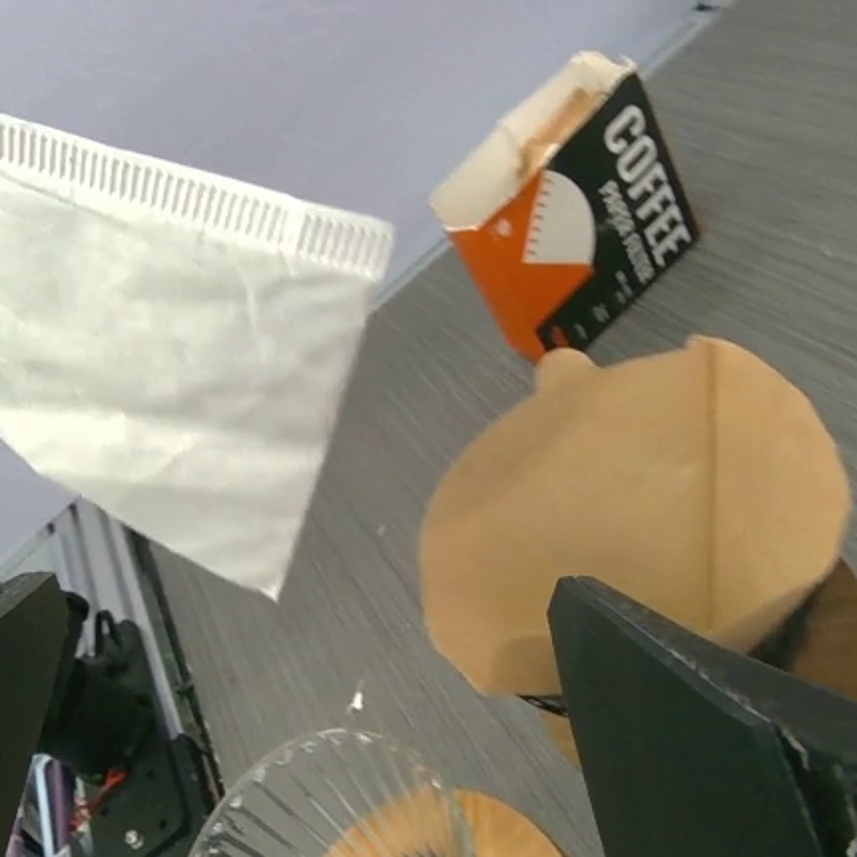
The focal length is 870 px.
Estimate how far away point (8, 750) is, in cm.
12.6
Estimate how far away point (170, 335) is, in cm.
16.0
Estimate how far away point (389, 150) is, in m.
0.763
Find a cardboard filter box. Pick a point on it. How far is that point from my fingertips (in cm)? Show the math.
Where the fingertips would meet: at (300, 594), depth: about 14.9 cm
Cardboard filter box: at (561, 204), depth: about 49.6 cm
Forward = object depth - fingertip depth = 49.6 - 14.9 = 34.7 cm
Right of the fingertips: about 14.3 cm
Down from the fingertips: about -18.2 cm
Distance = sqrt(forward^2 + right^2 + down^2) = sqrt(34.7^2 + 14.3^2 + (-18.2)^2) = 41.7 cm
